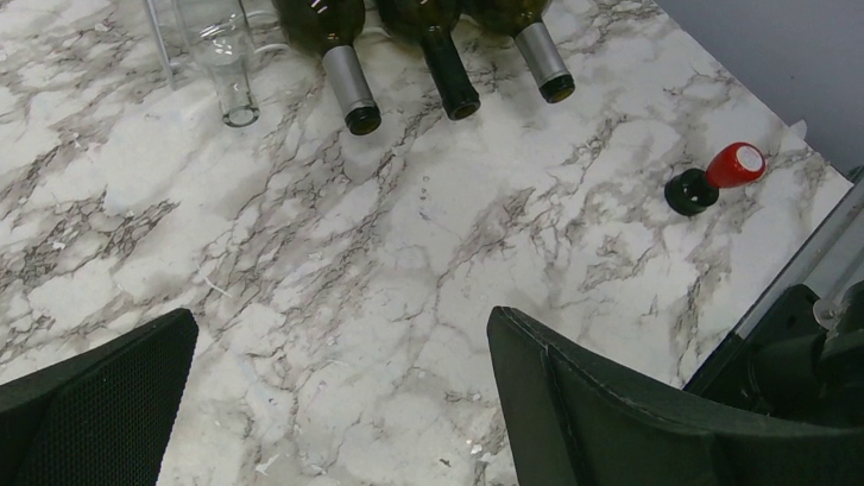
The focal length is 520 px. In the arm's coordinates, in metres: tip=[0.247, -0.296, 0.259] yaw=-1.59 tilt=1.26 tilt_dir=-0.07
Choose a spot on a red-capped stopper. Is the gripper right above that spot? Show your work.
Red-capped stopper: pixel (718, 176)
Spot straight below the gripper: (299, 404)
Error right in the image ≈ 0.345 m
Error up in the image ≈ 0.186 m
Image right, in the arm's axes = (cos(yaw), sin(yaw)) = (cos(-1.59), sin(-1.59)) = (-0.019, -1.000)
Image up, in the arm's axes = (-sin(yaw), cos(yaw)) = (1.000, -0.019)
Move = error right * image right + error up * image up = 0.345 * (-0.019, -1.000) + 0.186 * (1.000, -0.019) = (0.179, -0.349) m
Goal = tip + move = (0.247, -0.296) + (0.179, -0.349) = (0.426, -0.645) m
Length of the move = sqrt(0.179^2 + (-0.349)^2) = 0.392 m
Lined up (within 0.02 m)? 0.392 >= 0.02, so no
